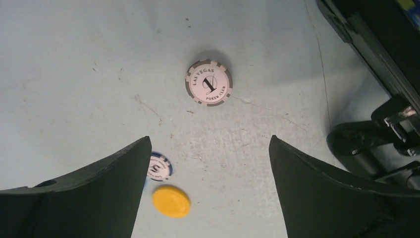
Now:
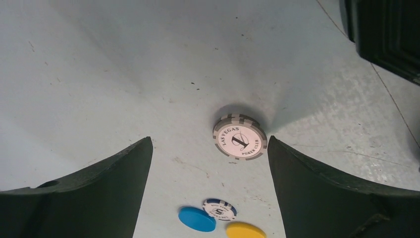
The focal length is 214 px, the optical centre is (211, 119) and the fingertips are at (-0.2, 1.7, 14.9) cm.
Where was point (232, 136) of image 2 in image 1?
[205, 77]
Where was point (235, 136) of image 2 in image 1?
[207, 77]
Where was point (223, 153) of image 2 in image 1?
[188, 94]
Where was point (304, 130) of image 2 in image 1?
[260, 90]
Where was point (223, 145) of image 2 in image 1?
[193, 85]
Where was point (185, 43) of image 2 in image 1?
out of view
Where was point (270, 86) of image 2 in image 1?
[248, 42]
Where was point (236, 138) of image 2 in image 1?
[207, 80]
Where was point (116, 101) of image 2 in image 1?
[101, 14]
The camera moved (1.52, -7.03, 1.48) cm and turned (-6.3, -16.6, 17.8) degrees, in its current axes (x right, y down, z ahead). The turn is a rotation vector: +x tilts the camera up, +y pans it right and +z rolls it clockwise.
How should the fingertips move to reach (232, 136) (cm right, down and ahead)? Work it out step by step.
Same point in image 1: (205, 77)
Lens distortion: small
Without the rotation = (205, 77) rotated by (6.3, 16.6, -17.8) degrees = (251, 45)
Parallax in y = 45 - 136 = -91 px
Pixels from centre = 45 - 119 = -74 px
Depth = (focal length · move down - pixels from centre · move ahead) / parallax = (214 · (-7.03) - (-74) · 1.48) / (-91) = (-1504.42 - (-109.52)) / (-91) = -1394.9 / (-91) = 15.3 cm
Right of the camera = (x - centre x) · depth / focal length = (232 - 211) · 15.3 / 214 = 1.5 cm
Down from the camera = (y - centre y) · depth / focal length = (136 - 119) · 15.3 / 214 = 1.2 cm
From the fingertips = (right, down, depth) - fingertips = (1.5, 1.2, 15.3) - (-0.2, 1.7, 14.9) = (1.7, -0.5, 0.4) cm
Between the fingers? maybe
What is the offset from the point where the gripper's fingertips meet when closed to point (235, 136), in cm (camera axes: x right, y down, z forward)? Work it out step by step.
Same point in image 1: (207, 77)
Lens distortion: small
Without the rotation = (207, 77) rotated by (6.3, 16.6, -17.8) degrees = (253, 44)
Parallax in y = 44 - 136 = -92 px
Pixels from centre = 44 - 119 = -75 px
Depth = (focal length · move down - pixels from centre · move ahead) / parallax = (214 · (-7.03) - (-75) · 1.48) / (-92) = (-1504.42 - (-111)) / (-92) = -1393.42 / (-92) = 15.1 cm
Right of the camera = (x - centre x) · depth / focal length = (235 - 211) · 15.1 / 214 = 1.7 cm
Down from the camera = (y - centre y) · depth / focal length = (136 - 119) · 15.1 / 214 = 1.2 cm
From the fingertips = (right, down, depth) - fingertips = (1.7, 1.2, 15.1) - (-0.2, 1.7, 14.9) = (1.9, -0.5, 0.2) cm
Between the fingers? yes
